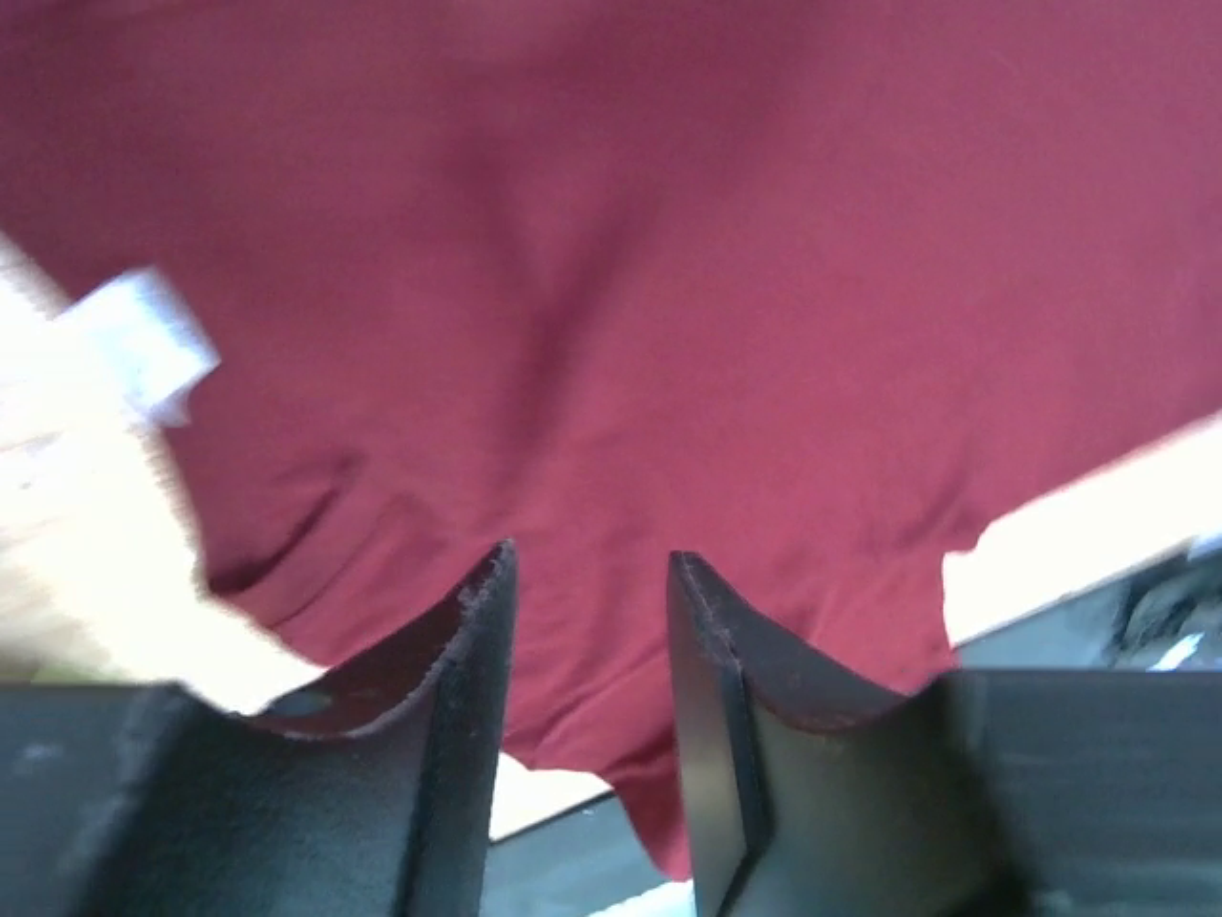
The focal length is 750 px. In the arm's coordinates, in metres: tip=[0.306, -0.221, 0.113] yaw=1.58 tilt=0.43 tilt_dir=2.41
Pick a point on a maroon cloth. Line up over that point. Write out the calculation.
Maroon cloth: pixel (778, 287)
Spot straight below the gripper: (501, 356)
Error right in the picture ≈ 0.092 m
Error up in the picture ≈ 0.013 m
Picture right, in the arm's axes = (cos(yaw), sin(yaw)) = (cos(1.58), sin(1.58)) = (-0.009, 1.000)
Picture up, in the arm's axes = (-sin(yaw), cos(yaw)) = (-1.000, -0.009)
Move = error right × picture right + error up × picture up = 0.092 × (-0.009, 1.000) + 0.013 × (-1.000, -0.009) = (-0.014, 0.092) m
Target = tip + move = (0.306, -0.221) + (-0.014, 0.092) = (0.292, -0.129) m
Distance to move = √((-0.014)² + 0.092²) = 0.093 m
Lined up before moving (within 0.02 m)? 0.093 ≥ 0.02, so no
